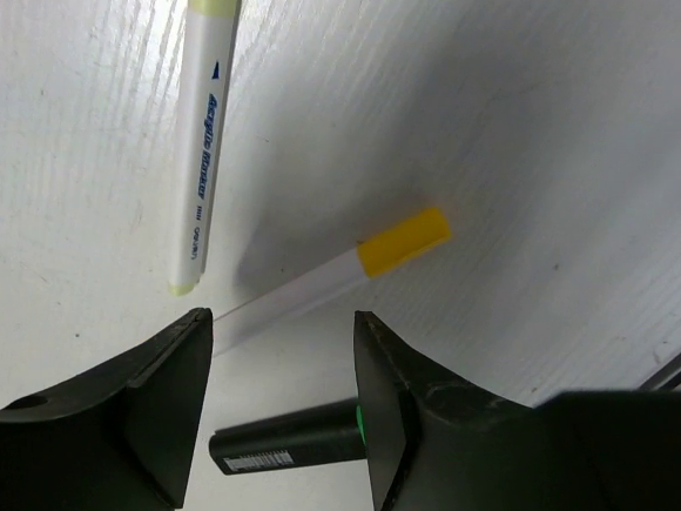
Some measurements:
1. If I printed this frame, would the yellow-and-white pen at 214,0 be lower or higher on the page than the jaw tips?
higher
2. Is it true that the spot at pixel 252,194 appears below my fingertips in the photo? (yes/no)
no
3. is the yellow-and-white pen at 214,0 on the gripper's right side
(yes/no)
no
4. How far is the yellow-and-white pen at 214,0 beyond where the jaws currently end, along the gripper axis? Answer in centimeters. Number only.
4.5
